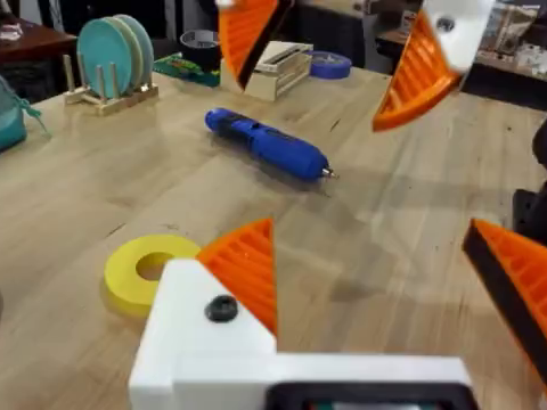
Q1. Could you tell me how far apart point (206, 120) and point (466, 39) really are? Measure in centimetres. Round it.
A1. 43 centimetres

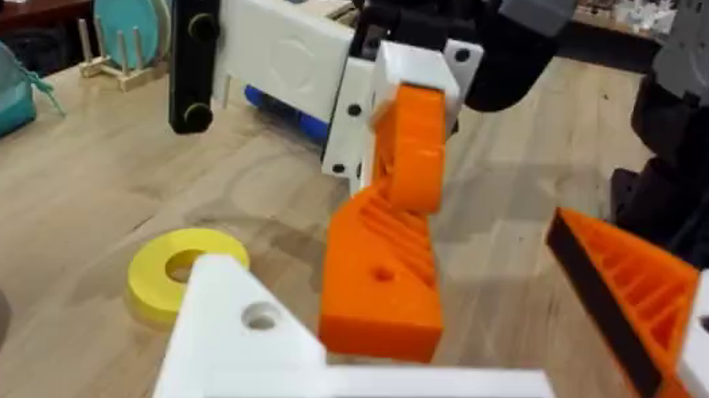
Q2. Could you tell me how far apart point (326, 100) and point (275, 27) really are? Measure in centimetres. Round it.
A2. 5 centimetres

